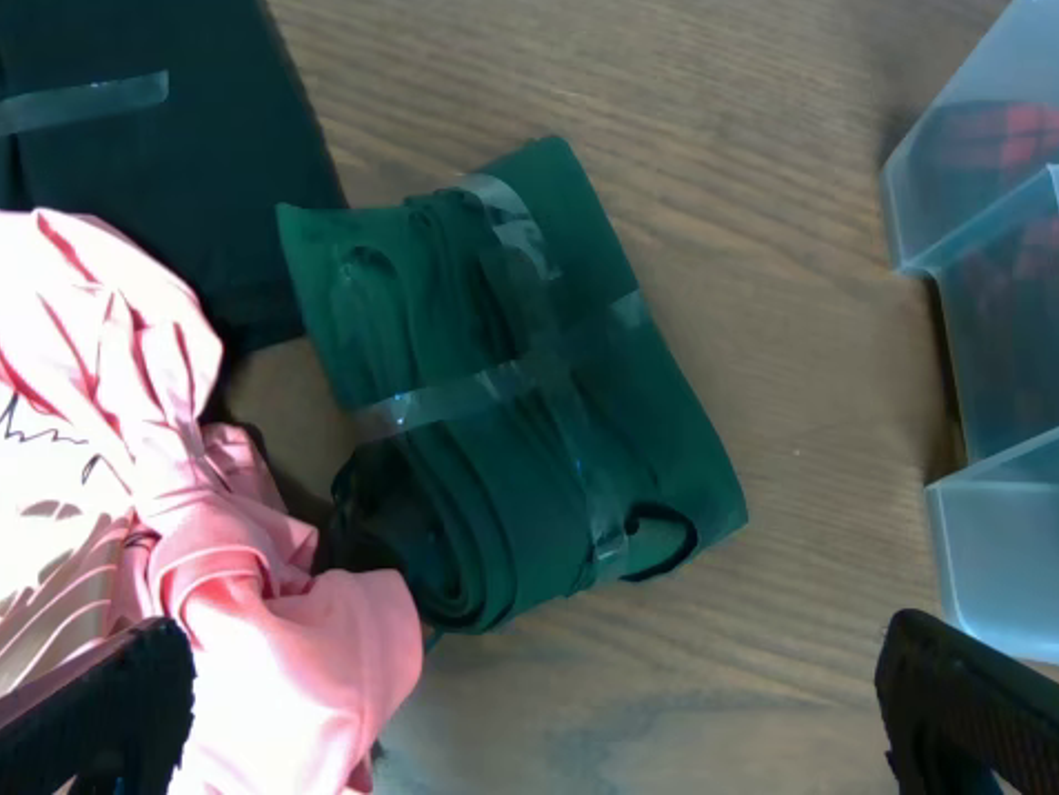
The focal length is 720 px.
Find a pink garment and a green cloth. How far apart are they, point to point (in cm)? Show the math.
Pink garment: at (34, 509), depth ≈ 22.2 cm
Green cloth: at (478, 496), depth ≈ 23.2 cm
Difference in the image plane ≈ 13.8 cm
Depth difference = 23.2 − 22.2 = 1.0 cm
Total distance = √(difference in the image plane² + depth difference²) = √(13.8² + 1.0²) = 13.8 cm
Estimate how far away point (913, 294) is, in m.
0.342
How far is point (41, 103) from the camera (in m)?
0.258
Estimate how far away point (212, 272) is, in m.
0.258
